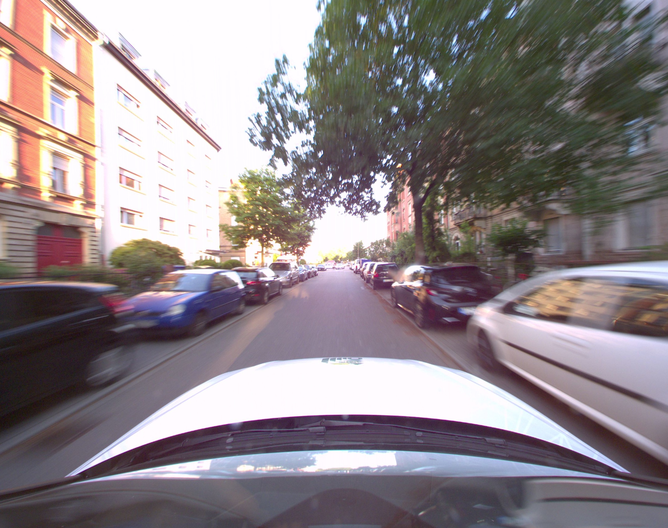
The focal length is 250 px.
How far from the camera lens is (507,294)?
3.08 meters

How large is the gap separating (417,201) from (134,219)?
20513mm

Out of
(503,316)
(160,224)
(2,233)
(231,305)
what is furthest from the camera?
(160,224)

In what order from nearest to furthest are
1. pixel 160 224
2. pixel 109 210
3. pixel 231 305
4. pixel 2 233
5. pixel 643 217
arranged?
1. pixel 231 305
2. pixel 643 217
3. pixel 2 233
4. pixel 109 210
5. pixel 160 224

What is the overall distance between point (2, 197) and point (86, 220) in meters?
3.82

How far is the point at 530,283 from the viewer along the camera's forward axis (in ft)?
9.18

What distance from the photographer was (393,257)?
90.6ft

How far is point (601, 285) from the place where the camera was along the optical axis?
2039 millimetres

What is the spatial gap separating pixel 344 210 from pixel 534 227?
460 inches

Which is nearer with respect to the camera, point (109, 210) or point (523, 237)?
point (523, 237)

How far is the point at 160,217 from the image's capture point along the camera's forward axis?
21.5 meters

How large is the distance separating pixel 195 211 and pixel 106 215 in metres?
10.5

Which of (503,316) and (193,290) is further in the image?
(193,290)

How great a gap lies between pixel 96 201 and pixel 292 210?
476 inches

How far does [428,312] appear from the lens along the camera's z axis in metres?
5.12

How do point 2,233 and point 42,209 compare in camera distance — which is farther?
point 42,209

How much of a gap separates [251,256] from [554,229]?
4291cm

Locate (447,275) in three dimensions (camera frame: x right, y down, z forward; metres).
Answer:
(2.32, 0.28, 5.37)

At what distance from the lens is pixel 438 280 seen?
5.43 metres

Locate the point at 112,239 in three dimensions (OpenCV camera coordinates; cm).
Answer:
(-1522, -151, 1680)

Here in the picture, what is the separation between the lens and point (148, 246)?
640 inches

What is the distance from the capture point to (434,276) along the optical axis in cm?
539

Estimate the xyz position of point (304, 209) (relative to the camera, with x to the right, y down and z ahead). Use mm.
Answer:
(-2148, -3306, 15741)
